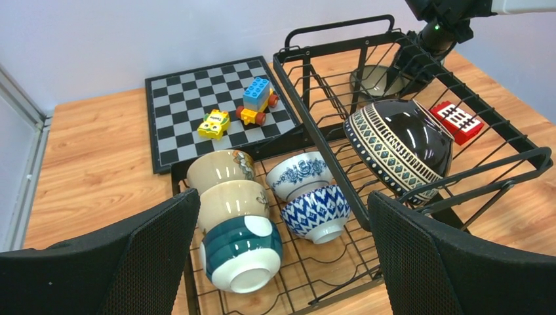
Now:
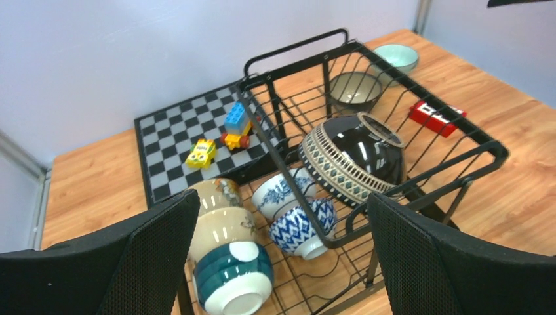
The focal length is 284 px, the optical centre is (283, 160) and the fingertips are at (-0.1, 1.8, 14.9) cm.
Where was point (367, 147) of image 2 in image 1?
[416, 135]
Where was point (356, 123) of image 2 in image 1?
[409, 108]
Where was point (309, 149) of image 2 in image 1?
[360, 128]
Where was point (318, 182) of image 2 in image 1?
[366, 162]
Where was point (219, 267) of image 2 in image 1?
[230, 239]
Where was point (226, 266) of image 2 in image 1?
[238, 238]
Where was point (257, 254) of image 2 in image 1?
[271, 230]
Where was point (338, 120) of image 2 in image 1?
[389, 103]
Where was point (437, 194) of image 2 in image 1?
[470, 195]
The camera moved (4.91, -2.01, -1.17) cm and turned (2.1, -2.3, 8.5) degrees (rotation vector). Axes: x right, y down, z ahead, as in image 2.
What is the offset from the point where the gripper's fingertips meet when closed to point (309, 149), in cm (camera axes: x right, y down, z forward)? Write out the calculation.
In image 1: (360, 128)
Lens distortion: small
Without the rotation = (360, 128) rotated by (-2.1, 2.3, -8.5) degrees = (367, 126)
Disparity in x = 367 - 309 = 58 px
Pixels from centre = 367 - 283 = 84 px
Depth = (focal length · move right - pixels from centre · move ahead) / disparity = (284 · 4.91 - 84 · (-1.17)) / 58 = (1394.44 - (-98.28)) / 58 = 1492.72 / 58 = 25.7 cm
Right of the camera = (x - centre x) · depth / focal length = (309 - 283) · 25.7 / 284 = 2.4 cm
Down from the camera = (y - centre y) · depth / focal length = (149 - 160) · 25.7 / 284 = -1.0 cm
From the fingertips = (right, down, depth) - fingertips = (2.4, -1.0, 25.7) - (-0.1, 1.8, 14.9) = (2.5, -2.8, 10.8) cm
Would closing now pinch that exact spot? no
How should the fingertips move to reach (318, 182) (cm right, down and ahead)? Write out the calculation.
In image 1: (366, 162)
Lens distortion: small
Without the rotation = (366, 162) rotated by (-2.1, 2.3, -8.5) degrees = (379, 159)
Disparity in x = 379 - 318 = 61 px
Pixels from centre = 379 - 283 = 96 px
Depth = (focal length · move right - pixels from centre · move ahead) / disparity = (284 · 4.91 - 96 · (-1.17)) / 61 = (1394.44 - (-112.32)) / 61 = 1506.76 / 61 = 24.7 cm
Right of the camera = (x - centre x) · depth / focal length = (318 - 283) · 24.7 / 284 = 3.0 cm
Down from the camera = (y - centre y) · depth / focal length = (182 - 160) · 24.7 / 284 = 1.9 cm
From the fingertips = (right, down, depth) - fingertips = (3.0, 1.9, 24.7) - (-0.1, 1.8, 14.9) = (3.1, 0.1, 9.8) cm
Would closing now pinch that exact spot? no
